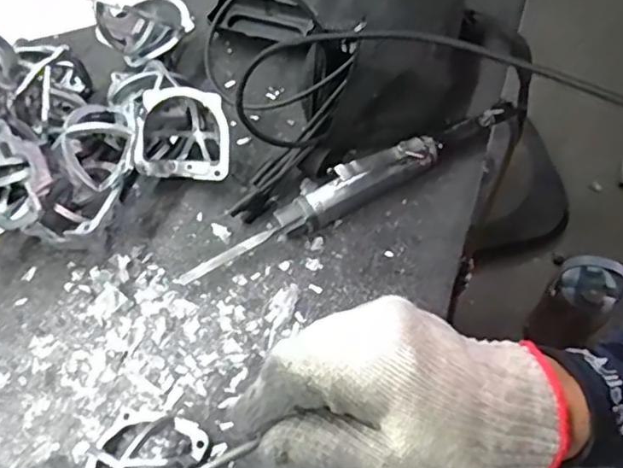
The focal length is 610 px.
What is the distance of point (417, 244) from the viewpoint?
1.704 ft

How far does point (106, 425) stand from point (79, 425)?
21mm

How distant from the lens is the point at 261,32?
0.656 meters

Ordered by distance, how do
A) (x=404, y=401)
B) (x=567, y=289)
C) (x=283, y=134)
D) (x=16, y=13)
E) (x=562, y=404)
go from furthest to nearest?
1. (x=567, y=289)
2. (x=16, y=13)
3. (x=283, y=134)
4. (x=562, y=404)
5. (x=404, y=401)

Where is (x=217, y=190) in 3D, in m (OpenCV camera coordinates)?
(-0.085, -0.041, 0.564)

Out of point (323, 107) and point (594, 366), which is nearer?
point (594, 366)

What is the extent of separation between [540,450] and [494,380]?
1.53 inches

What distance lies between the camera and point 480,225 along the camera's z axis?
47.77 inches

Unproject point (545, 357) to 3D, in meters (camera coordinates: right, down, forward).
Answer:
(0.124, 0.064, 0.320)

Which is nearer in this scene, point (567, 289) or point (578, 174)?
point (567, 289)

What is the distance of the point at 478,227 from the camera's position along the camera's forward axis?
121.5cm

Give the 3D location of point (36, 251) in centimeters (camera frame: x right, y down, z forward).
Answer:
(-24.3, 1.4, 55.9)

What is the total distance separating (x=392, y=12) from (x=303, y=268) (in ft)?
0.783

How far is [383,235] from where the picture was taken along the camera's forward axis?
0.527 m

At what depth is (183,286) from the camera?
0.525 m

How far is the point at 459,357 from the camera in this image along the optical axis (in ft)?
0.926

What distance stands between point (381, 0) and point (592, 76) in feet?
7.232

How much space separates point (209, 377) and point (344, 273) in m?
0.135

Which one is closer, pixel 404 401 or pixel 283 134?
pixel 404 401

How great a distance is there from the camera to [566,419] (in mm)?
293

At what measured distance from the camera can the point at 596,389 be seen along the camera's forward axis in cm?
30.9

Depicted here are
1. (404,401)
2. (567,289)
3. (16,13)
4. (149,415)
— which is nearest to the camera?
(404,401)

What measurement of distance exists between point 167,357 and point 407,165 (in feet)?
0.838
